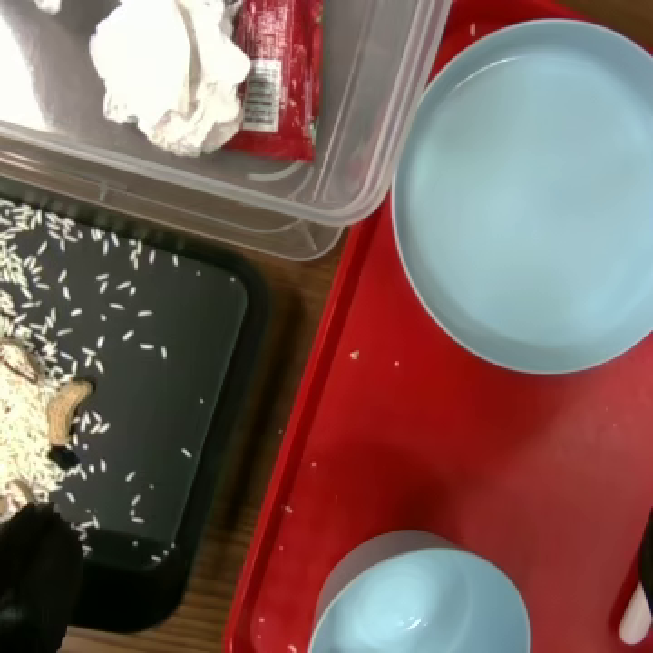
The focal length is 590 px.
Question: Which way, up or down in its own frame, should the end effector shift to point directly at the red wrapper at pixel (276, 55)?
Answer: up

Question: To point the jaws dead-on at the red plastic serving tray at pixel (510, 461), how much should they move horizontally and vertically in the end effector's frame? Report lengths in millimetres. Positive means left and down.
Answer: -89, 151

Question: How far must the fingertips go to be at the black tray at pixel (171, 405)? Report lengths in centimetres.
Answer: 22.8

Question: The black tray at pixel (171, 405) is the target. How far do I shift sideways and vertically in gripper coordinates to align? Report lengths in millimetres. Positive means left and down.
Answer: 97, 96

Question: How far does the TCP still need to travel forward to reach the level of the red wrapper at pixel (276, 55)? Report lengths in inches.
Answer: 9.2

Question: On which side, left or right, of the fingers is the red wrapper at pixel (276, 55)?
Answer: left

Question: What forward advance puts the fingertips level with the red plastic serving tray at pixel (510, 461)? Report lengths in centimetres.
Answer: 20.7

